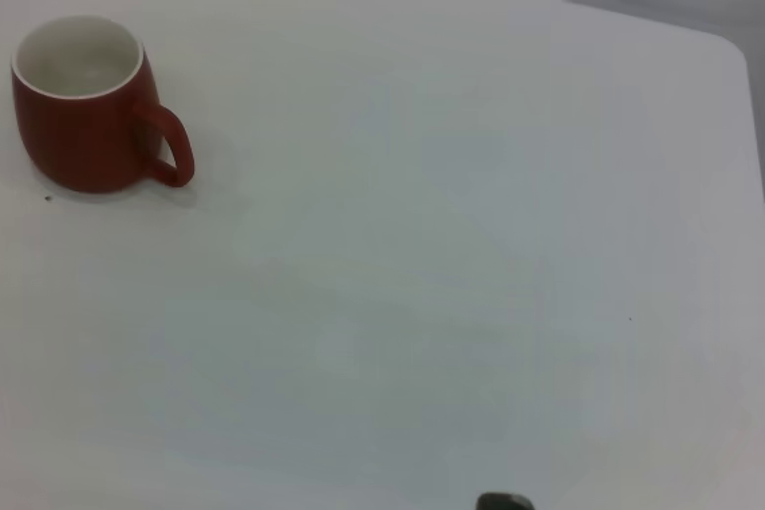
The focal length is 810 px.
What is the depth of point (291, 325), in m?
0.542
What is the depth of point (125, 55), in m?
0.548
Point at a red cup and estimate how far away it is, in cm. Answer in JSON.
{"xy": [93, 123], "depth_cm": 52.2}
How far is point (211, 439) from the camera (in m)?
0.497
